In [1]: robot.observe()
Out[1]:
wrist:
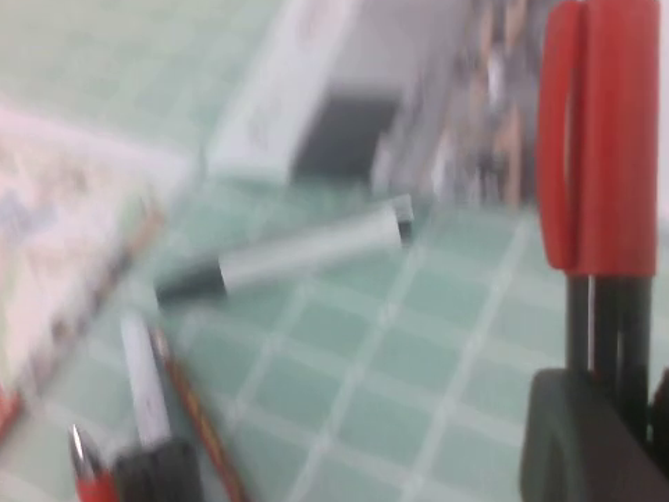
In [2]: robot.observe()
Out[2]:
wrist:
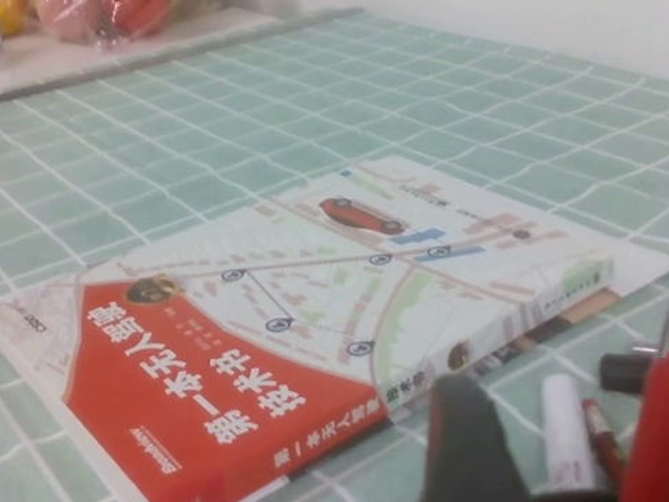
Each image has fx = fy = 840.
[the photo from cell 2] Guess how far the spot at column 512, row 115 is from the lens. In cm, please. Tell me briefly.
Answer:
Maybe 63.9 cm.
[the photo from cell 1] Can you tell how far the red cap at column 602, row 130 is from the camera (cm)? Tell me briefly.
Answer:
Roughly 11.9 cm from the viewpoint.
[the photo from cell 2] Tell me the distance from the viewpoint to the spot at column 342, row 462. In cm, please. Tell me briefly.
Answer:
About 31.3 cm from the camera.
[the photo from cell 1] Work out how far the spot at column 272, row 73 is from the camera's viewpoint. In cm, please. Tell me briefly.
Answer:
About 55.8 cm from the camera.
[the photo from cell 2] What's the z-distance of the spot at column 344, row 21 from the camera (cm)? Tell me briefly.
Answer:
I'd say 96.1 cm.
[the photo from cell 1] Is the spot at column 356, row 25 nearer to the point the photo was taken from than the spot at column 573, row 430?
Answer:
no
